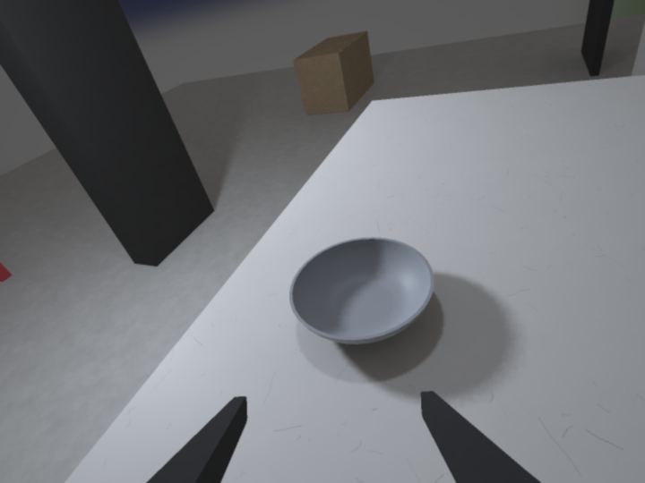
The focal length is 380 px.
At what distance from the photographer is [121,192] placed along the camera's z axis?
162.6 cm

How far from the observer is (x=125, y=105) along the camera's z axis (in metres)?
1.616

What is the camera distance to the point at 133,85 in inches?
64.72

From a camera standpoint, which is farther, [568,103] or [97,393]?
[97,393]

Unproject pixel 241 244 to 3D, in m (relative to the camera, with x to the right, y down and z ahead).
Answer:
(-0.393, 0.015, 1.821)

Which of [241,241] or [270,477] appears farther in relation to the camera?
[241,241]

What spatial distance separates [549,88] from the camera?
2.307ft

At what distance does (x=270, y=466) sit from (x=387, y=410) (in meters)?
0.094

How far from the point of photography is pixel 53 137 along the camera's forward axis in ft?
4.883

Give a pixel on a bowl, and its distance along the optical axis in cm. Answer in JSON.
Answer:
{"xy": [362, 290], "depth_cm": 38.2}

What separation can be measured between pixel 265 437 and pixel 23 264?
8.216ft

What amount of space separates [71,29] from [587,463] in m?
1.848

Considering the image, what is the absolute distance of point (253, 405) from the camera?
0.309 metres

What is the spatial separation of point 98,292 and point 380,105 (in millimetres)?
1589

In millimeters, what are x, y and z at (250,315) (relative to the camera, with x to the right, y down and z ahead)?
(-76, 78, 395)

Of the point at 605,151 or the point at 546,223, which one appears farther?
the point at 605,151

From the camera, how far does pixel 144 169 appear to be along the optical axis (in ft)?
5.651

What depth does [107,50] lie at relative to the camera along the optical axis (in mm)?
1528
